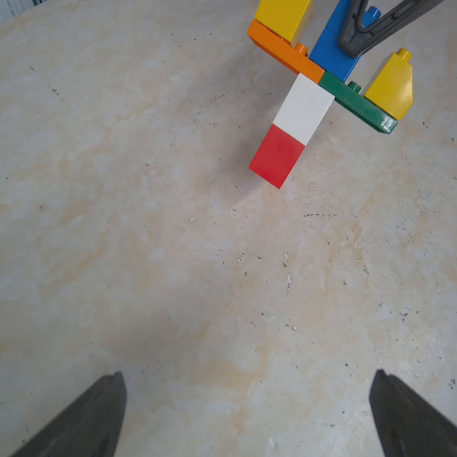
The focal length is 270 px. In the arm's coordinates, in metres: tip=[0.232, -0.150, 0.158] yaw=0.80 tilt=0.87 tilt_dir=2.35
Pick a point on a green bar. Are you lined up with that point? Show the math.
Green bar: pixel (352, 101)
Going straight down, the gripper lands at: (234, 360)
Error right in the image ≈ 0.082 m
Error up in the image ≈ 0.162 m
Image right, in the arm's axes = (cos(yaw), sin(yaw)) = (cos(0.80), sin(0.80)) = (0.697, 0.717)
Image up, in the arm's axes = (-sin(yaw), cos(yaw)) = (-0.717, 0.697)
Move = error right × image right + error up × image up = 0.082 × (0.697, 0.717) + 0.162 × (-0.717, 0.697) = (-0.059, 0.172) m
Target = tip + move = (0.232, -0.150) + (-0.059, 0.172) = (0.173, 0.022) m
Distance to move = √((-0.059)² + 0.172²) = 0.182 m
Lined up (within 0.02 m)? 0.182 ≥ 0.02, so no
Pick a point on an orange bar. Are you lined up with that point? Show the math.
Orange bar: pixel (293, 58)
Going straight down, the gripper lands at: (234, 360)
Error right in the image ≈ 0.040 m
Error up in the image ≈ 0.188 m
Image right, in the arm's axes = (cos(yaw), sin(yaw)) = (cos(0.80), sin(0.80)) = (0.697, 0.717)
Image up, in the arm's axes = (-sin(yaw), cos(yaw)) = (-0.717, 0.697)
Move = error right × image right + error up × image up = 0.040 × (0.697, 0.717) + 0.188 × (-0.717, 0.697) = (-0.107, 0.160) m
Target = tip + move = (0.232, -0.150) + (-0.107, 0.160) = (0.125, 0.010) m
Distance to move = √((-0.107)² + 0.160²) = 0.192 m
Lined up (within 0.02 m)? 0.192 ≥ 0.02, so no
